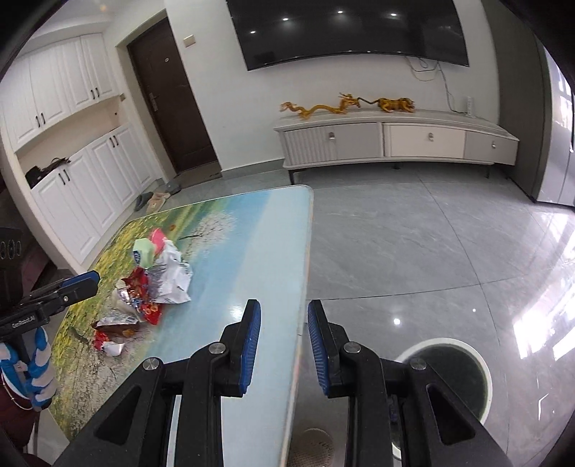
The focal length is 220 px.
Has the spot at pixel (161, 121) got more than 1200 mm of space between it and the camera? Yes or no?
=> yes
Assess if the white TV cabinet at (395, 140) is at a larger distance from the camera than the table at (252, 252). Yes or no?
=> yes
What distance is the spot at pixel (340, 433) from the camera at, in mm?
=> 427 mm
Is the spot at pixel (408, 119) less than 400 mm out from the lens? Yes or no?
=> no
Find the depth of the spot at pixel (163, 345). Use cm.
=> 23.8 cm
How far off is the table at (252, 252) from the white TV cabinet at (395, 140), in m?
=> 1.243 m
